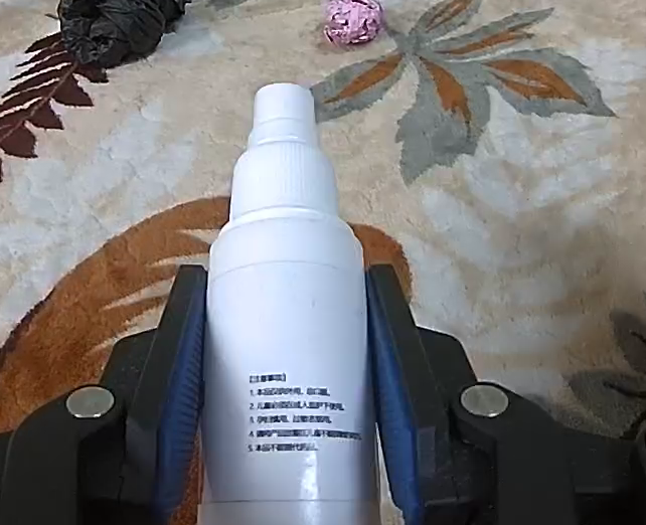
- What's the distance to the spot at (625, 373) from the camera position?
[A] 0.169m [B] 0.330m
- [A]
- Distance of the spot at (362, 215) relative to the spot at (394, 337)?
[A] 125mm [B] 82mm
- [A]
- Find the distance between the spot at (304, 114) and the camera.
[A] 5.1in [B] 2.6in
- [A]
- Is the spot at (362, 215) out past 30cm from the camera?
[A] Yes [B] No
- [B]
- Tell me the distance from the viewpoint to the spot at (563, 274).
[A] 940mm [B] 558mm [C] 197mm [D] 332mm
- [C]
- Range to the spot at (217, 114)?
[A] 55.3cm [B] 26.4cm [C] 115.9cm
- [B]
